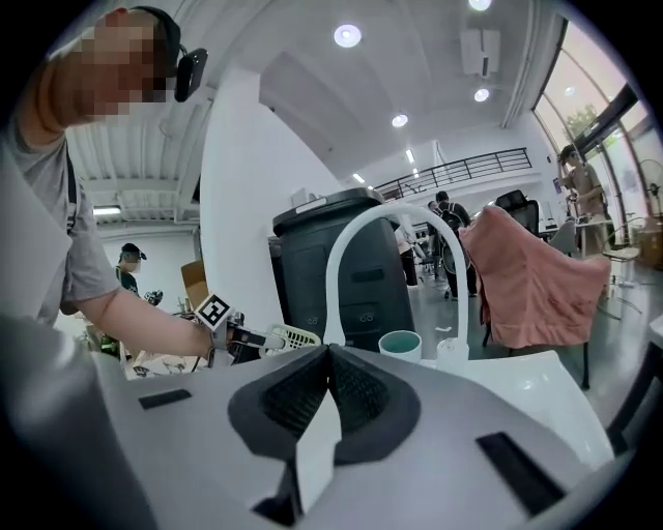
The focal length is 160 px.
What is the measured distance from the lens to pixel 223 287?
0.502 metres

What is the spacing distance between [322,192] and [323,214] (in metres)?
2.512

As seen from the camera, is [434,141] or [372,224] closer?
[372,224]

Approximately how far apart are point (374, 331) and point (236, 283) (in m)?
0.563

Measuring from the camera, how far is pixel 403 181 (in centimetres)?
584.0

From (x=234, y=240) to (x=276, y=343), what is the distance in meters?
0.461

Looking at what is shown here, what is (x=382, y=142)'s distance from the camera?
4.849m

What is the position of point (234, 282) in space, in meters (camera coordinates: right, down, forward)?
(-0.363, 0.052, 0.540)

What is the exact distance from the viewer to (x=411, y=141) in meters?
4.647

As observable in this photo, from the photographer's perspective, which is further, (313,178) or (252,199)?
(313,178)

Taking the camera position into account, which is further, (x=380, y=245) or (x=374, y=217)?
(x=380, y=245)

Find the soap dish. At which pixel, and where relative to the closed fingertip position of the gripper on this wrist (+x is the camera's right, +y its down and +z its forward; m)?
(292, 335), offset (-0.074, 0.093, 0.210)

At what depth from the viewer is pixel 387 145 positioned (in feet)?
16.287

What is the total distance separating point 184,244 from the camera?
2649 millimetres

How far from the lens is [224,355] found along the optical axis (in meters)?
0.245

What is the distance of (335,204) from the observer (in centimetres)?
54.3

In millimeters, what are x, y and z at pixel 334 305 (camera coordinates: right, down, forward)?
(5, 47, 193)

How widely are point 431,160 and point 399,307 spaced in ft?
25.856

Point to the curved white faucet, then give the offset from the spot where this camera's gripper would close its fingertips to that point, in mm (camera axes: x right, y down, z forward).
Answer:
[336,257], offset (14, -67, 86)
